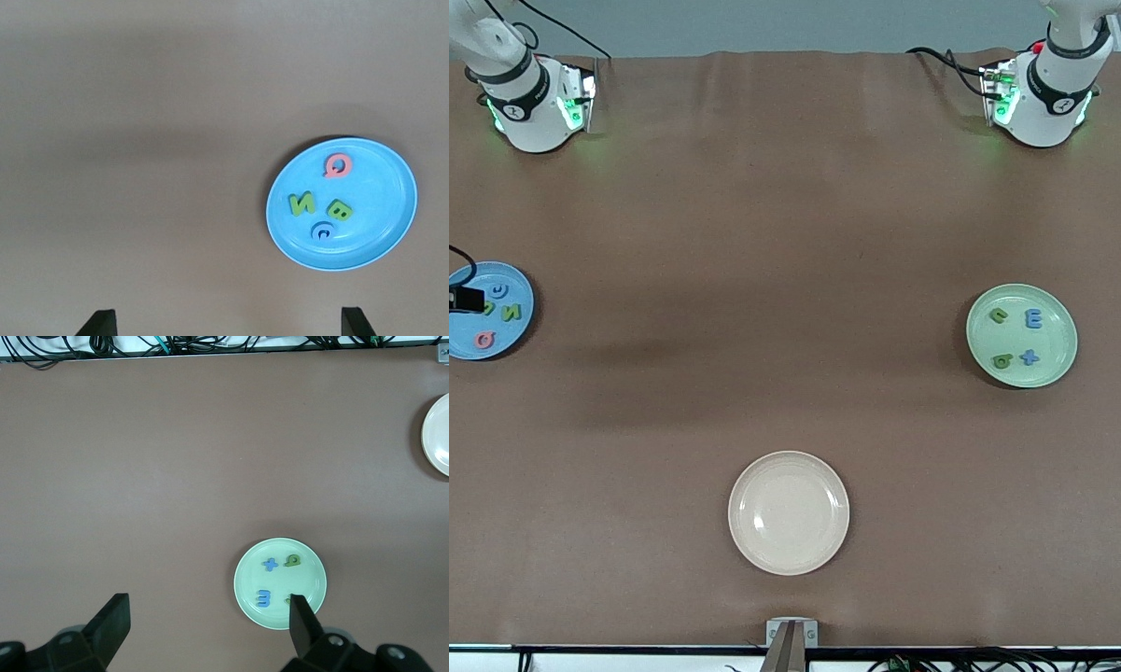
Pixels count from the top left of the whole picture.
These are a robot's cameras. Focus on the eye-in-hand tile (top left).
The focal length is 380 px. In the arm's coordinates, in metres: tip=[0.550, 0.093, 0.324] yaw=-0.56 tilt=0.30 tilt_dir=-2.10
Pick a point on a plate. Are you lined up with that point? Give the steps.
Plate: at (380, 199)
Where the gripper would land: (240, 115)
Gap right in the image ≈ 0.188 m
Gap up in the image ≈ -0.118 m
Image right, in the arm's axes = (cos(yaw), sin(yaw)) = (cos(-0.56), sin(-0.56)) = (0.847, -0.531)
Image up, in the arm's axes = (-sin(yaw), cos(yaw)) = (0.531, 0.847)
Move = gap right · image right + gap up · image up = 0.188 · (0.847, -0.531) + (-0.118) · (0.531, 0.847) = (0.097, -0.200) m
Goal = tip + move = (0.550, 0.093) + (0.097, -0.200) = (0.647, -0.107) m
Distance to move = √(0.097² + (-0.200)²) = 0.222 m
Lined up (within 0.02 m)? 0.222 ≥ 0.02, so no
